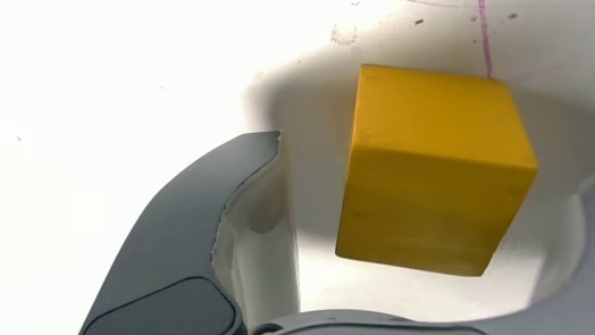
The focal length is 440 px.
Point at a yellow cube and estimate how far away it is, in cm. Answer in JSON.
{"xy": [435, 167], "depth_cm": 9.4}
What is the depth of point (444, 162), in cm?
9.3
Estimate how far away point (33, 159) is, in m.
0.181
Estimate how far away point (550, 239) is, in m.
0.159
